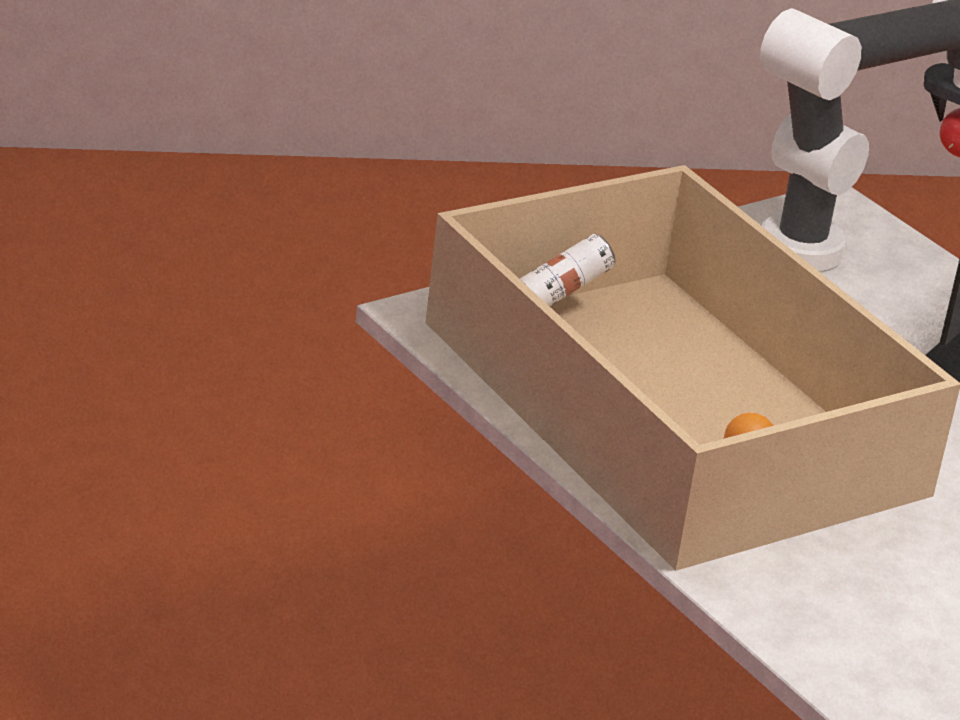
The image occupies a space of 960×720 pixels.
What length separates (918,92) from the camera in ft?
19.563

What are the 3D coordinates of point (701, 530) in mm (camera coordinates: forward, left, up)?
(3056, -263, -202)

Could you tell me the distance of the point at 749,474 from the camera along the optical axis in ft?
10.004

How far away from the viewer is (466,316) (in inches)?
133.32

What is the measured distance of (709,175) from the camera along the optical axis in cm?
597.0

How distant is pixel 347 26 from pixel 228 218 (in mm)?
511

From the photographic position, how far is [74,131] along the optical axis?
5725 millimetres

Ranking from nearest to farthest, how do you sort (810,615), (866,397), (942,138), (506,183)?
(810,615)
(866,397)
(942,138)
(506,183)

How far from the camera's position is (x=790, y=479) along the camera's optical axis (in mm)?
3095

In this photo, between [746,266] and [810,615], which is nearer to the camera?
[810,615]

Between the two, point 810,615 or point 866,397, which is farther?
point 866,397

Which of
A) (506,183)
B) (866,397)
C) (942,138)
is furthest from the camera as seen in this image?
(506,183)

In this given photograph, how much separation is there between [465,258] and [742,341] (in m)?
0.429

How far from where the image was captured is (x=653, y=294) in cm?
361.3

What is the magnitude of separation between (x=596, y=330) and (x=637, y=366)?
98 millimetres

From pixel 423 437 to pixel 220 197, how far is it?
3.226 ft

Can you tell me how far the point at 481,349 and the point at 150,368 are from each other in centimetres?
177.7

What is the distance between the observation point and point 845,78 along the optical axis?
3.539m

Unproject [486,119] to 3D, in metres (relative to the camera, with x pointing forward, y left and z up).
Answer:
(5.848, -0.015, 0.546)

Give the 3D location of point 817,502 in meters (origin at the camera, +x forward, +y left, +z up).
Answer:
(3.145, -0.412, -0.174)

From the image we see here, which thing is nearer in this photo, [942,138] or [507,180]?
[942,138]

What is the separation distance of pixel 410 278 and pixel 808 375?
2.098 metres

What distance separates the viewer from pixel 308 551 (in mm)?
4577
